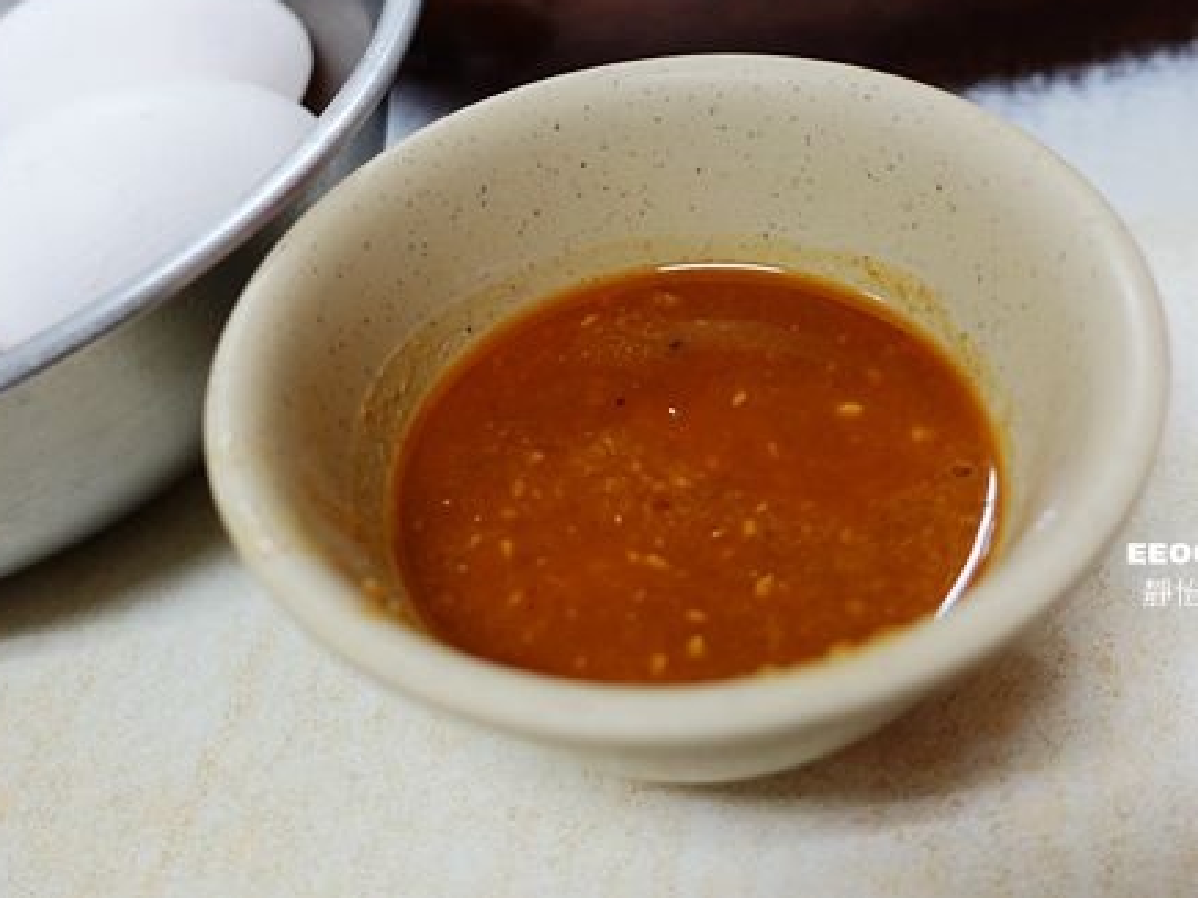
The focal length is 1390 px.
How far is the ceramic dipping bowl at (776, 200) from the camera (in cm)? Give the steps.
Edge pixels: (204, 401), (1170, 401)
True size: about 12.1 cm
Size in pixels = 1170 - 204 = 966 px
Distance = focal length * true size / size in pixels = 1390 * 12.1 / 966 = 17.4 cm
